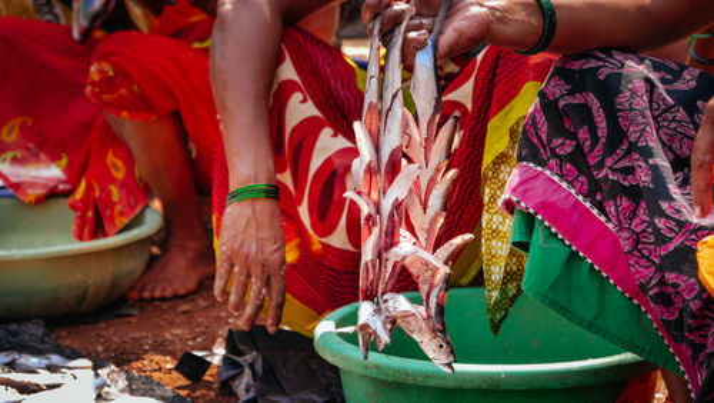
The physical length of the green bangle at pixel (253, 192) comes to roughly six centimetres.
